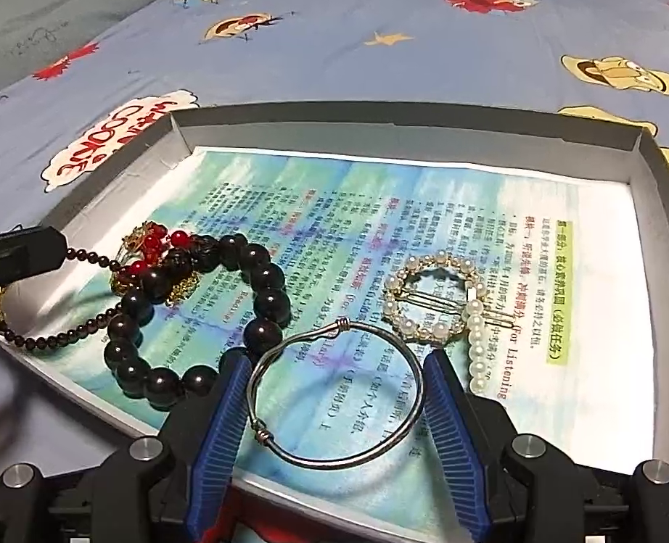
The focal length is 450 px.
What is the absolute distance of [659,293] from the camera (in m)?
0.138

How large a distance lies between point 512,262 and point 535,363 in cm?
4.9

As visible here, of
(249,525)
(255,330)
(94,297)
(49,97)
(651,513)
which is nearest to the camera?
(651,513)

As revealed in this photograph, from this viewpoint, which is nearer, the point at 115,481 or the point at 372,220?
the point at 115,481

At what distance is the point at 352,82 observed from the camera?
346 mm

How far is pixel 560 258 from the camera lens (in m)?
0.171

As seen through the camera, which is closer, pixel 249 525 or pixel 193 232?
pixel 249 525

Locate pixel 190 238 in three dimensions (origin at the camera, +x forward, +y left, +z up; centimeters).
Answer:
(21.5, 7.2, 1.6)

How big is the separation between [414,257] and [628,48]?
15.47 inches

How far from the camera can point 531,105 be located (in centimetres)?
27.6

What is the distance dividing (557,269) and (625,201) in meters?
0.062

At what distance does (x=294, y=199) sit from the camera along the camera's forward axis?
0.233 metres

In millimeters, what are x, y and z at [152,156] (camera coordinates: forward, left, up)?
(275, 122, 76)

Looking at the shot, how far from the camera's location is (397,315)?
0.548 ft

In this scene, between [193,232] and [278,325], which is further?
[193,232]

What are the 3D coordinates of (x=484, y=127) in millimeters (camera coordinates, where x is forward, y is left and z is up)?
(210, -76, 72)

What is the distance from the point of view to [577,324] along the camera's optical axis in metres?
0.148

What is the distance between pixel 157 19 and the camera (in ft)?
2.180

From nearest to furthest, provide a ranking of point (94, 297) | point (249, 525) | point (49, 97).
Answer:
point (249, 525) → point (94, 297) → point (49, 97)

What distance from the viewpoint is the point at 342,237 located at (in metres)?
0.206

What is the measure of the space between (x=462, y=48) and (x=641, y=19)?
1.053ft

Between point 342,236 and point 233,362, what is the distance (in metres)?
0.106

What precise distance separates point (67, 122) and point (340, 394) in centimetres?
42.3
